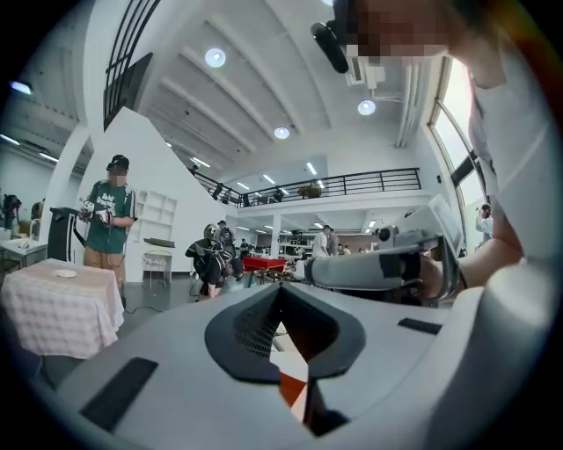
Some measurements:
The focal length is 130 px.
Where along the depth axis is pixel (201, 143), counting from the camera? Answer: Around 583.4 cm.
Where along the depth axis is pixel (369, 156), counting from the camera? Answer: Around 423.6 cm.
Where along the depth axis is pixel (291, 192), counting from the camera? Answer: Around 596.2 cm.
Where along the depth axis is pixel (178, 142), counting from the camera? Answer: Around 525.3 cm.
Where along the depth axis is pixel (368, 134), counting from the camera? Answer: Around 424.9 cm.
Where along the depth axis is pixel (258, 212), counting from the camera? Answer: Around 605.2 cm.
